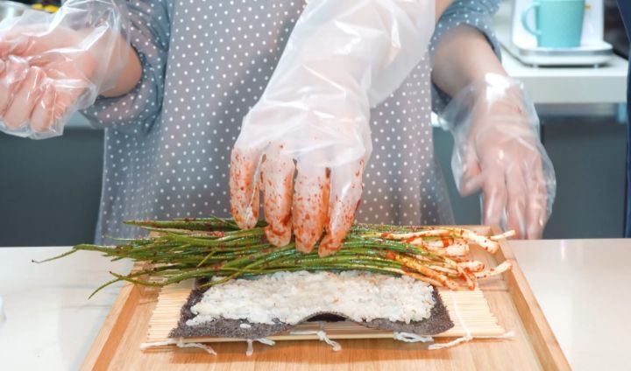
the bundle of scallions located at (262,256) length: 0.362 metres
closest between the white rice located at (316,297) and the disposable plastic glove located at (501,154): The white rice
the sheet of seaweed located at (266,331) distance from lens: 0.884 metres
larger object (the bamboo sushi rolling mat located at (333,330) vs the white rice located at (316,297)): The bamboo sushi rolling mat
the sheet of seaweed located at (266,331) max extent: 0.197 metres
